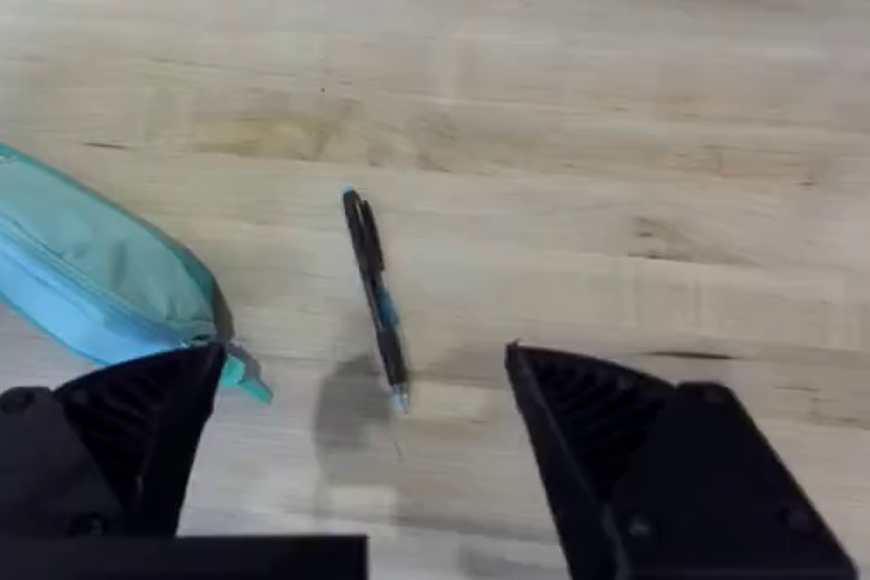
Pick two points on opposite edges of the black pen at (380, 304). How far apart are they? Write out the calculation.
Physical size ≈ 14.3 cm
Edges: (354, 192), (405, 409)
Apparent size = √((405 - 354)² + (409 - 192)²) = 223 px
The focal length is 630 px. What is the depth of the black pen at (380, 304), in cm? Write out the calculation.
Distance = focal length × physical size / apparent size = 630 × 14.3 / 223 = 40.4 cm
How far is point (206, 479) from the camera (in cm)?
39.9
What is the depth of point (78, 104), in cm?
44.1
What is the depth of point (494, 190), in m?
0.41
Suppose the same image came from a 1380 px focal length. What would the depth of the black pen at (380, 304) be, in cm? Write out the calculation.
Distance = focal length × physical size / apparent size = 1380 × 14.3 / 223 = 88.5 cm
